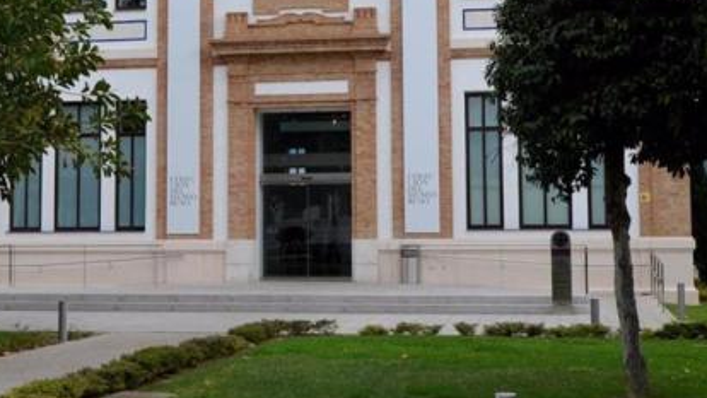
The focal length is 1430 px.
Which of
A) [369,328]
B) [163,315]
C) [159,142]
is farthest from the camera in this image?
[159,142]

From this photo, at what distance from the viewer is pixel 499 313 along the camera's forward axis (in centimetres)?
2628

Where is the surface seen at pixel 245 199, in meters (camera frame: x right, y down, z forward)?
(-2.40, -0.01, 31.66)

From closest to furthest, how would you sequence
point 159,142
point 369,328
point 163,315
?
point 369,328 < point 163,315 < point 159,142

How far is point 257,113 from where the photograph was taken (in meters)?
31.8

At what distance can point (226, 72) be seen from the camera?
3184 centimetres

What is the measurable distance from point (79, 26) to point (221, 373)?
5.24 metres

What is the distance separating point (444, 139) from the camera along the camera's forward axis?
31.0 m

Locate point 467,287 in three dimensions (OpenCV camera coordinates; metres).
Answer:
(2.32, 1.81, 29.65)

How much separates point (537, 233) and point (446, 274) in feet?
6.91

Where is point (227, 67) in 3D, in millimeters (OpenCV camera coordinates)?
(-2808, -2938, 31789)

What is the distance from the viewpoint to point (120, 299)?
28.7 m

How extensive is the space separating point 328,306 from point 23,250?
8.87 m

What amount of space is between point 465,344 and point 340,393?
5530 mm

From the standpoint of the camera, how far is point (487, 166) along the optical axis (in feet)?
101

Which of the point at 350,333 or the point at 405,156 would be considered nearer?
the point at 350,333

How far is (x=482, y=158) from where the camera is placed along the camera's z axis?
102 feet

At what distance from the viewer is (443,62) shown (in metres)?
31.1

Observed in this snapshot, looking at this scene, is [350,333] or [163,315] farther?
[163,315]

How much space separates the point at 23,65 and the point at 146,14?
1669cm

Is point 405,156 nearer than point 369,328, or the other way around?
point 369,328

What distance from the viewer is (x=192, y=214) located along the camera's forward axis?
31684mm

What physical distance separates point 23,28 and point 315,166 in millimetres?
16321
